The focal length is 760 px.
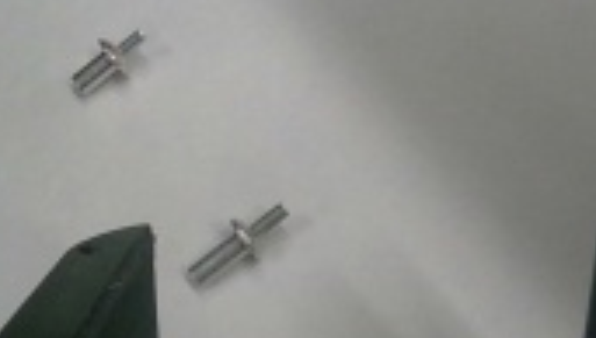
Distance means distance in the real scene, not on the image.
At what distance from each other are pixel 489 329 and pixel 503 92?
0.166 feet

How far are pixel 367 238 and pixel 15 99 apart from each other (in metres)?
0.08

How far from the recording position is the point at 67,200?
148mm

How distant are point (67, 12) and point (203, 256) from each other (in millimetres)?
66

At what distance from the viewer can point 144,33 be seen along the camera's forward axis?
16.7 centimetres

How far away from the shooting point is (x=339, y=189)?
0.484 feet

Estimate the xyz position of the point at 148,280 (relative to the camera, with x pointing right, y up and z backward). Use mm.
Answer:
(-18, -13, -90)

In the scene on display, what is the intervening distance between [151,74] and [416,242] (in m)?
0.07

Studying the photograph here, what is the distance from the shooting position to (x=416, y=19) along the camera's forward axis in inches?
6.53

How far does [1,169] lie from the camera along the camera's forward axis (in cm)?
15.2

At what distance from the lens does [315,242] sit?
14.2 centimetres

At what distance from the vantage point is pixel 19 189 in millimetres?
150

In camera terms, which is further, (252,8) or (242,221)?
(252,8)

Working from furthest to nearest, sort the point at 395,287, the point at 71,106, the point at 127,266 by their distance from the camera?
1. the point at 71,106
2. the point at 395,287
3. the point at 127,266

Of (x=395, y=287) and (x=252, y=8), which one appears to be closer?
(x=395, y=287)

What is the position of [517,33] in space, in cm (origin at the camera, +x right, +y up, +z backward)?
(4.6, 2.8, -16.3)

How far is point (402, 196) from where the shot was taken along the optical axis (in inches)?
5.76

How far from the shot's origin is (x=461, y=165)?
0.489 feet

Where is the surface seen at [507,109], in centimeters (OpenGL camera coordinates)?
(4.2, 1.2, -15.5)

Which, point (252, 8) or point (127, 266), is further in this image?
point (252, 8)

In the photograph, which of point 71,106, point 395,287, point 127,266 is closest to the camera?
point 127,266

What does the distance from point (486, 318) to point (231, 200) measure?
53 mm
